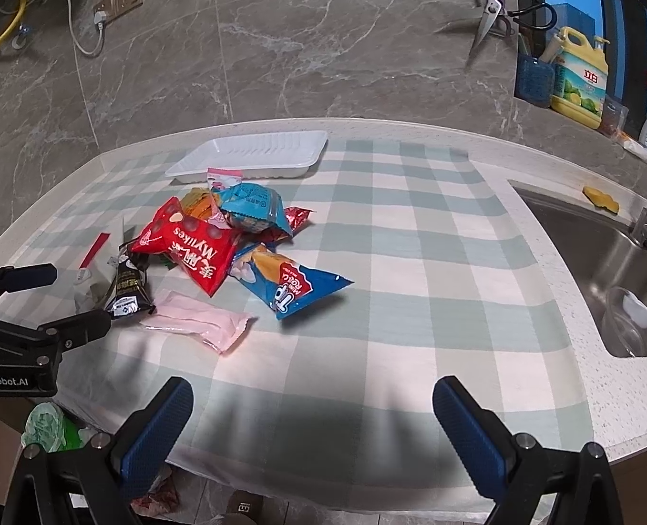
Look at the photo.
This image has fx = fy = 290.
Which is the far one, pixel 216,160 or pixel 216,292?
pixel 216,160
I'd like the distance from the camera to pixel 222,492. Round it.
27 inches
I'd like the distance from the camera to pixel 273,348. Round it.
8 inches
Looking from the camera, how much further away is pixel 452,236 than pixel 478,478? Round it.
11 inches
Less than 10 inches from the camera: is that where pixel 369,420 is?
yes
